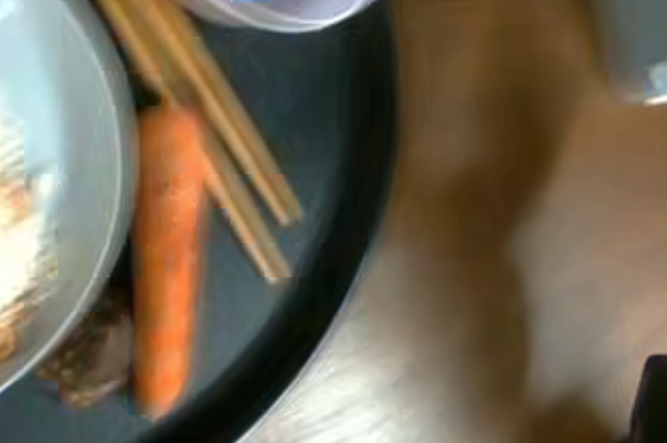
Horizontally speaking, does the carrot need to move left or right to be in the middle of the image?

right

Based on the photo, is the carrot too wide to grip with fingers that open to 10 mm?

yes

